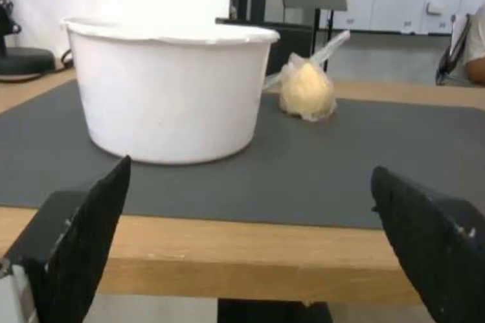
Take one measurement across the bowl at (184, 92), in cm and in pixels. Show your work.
Physical size ≈ 18.7 cm
Edges: (79, 90), (261, 94)
Size in pixels = √((261 - 79)² + (94 - 90)²) = 182 px
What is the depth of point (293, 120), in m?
0.47
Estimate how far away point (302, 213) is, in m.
0.26
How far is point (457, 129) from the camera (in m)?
0.48
